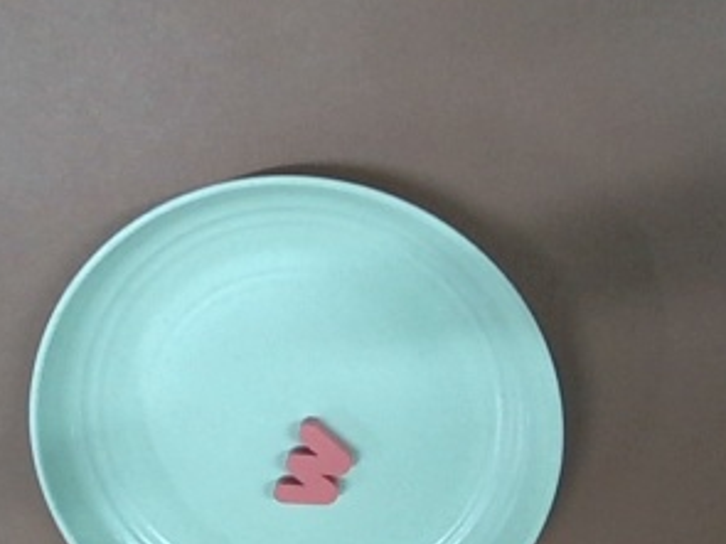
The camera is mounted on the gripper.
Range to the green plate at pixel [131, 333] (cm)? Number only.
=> 36.0
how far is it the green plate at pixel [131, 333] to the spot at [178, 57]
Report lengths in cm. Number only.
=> 10.4
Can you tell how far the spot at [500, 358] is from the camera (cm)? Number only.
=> 35.4
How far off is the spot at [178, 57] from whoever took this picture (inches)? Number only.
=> 13.6
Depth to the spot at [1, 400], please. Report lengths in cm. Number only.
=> 37.8
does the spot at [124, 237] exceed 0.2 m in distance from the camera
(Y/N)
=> Y
